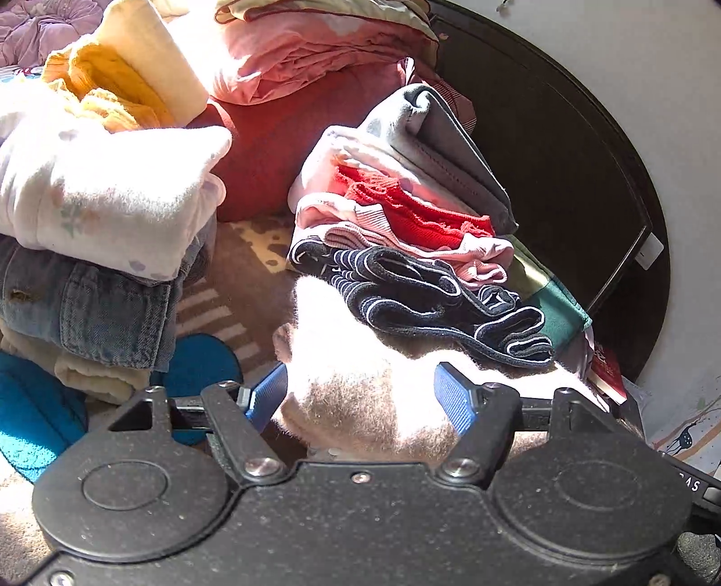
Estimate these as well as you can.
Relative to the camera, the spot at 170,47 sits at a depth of 0.240 m.
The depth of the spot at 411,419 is 0.161 m.
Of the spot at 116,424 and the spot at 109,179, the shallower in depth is the spot at 116,424.
